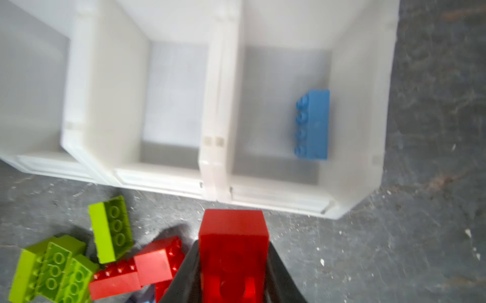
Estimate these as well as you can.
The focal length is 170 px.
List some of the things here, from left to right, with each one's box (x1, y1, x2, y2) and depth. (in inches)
1. green toy brick: [35, 235, 86, 301], 8.2 in
2. green toy brick: [56, 255, 99, 303], 8.1 in
3. white plastic bin: [62, 0, 225, 200], 8.0 in
4. green toy brick: [89, 196, 133, 264], 7.8 in
5. white plastic bin: [215, 0, 399, 219], 7.7 in
6. blue toy brick: [294, 90, 330, 160], 6.4 in

